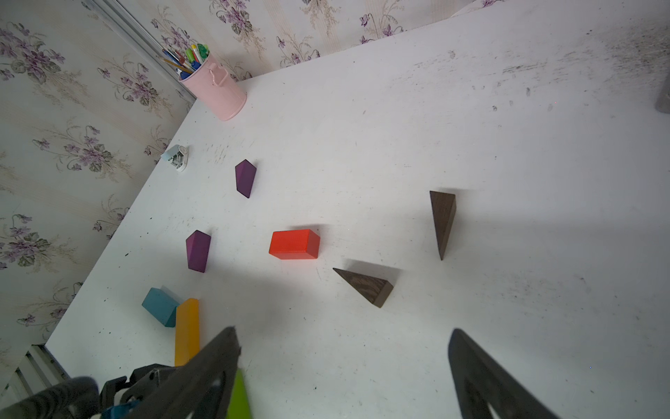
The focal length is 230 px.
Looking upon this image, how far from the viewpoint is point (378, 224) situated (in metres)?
0.296

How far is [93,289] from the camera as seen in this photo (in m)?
0.516

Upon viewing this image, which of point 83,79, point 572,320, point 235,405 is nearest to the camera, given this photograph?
point 572,320

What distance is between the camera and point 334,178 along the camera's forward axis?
360 millimetres

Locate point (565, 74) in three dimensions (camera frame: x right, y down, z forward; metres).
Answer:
(0.273, -0.148, 0.280)

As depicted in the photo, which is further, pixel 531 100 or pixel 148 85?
pixel 148 85

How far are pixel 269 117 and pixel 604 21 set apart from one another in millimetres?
534

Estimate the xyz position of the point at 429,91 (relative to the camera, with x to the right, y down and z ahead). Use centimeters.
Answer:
(14.1, -16.5, 35.8)

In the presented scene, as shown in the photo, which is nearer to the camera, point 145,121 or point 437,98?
point 437,98

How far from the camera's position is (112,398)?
0.193 m

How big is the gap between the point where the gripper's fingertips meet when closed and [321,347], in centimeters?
19.0

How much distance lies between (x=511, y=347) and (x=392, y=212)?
0.534 ft

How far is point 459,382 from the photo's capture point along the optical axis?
0.280ft

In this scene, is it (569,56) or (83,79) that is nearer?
(569,56)

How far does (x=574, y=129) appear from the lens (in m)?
0.249

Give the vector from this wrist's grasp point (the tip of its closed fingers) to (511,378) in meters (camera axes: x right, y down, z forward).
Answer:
(0.050, -0.005, -0.027)

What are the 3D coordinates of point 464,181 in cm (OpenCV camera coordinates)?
(14.9, -2.9, 27.4)

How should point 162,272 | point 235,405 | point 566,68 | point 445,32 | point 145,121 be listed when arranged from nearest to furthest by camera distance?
1. point 235,405
2. point 566,68
3. point 445,32
4. point 162,272
5. point 145,121

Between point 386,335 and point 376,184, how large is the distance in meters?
0.172

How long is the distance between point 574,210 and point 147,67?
0.980 m

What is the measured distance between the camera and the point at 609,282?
0.188 meters

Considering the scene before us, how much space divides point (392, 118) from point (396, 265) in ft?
0.706

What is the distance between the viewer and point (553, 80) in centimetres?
28.3

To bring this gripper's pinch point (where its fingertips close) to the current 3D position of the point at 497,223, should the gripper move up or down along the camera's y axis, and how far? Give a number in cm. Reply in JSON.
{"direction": "up", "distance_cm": 3.5}

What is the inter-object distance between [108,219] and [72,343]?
288 millimetres

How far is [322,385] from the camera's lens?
244 millimetres

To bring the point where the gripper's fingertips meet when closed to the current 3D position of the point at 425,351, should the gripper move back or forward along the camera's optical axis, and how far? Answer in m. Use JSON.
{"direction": "forward", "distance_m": 0.124}
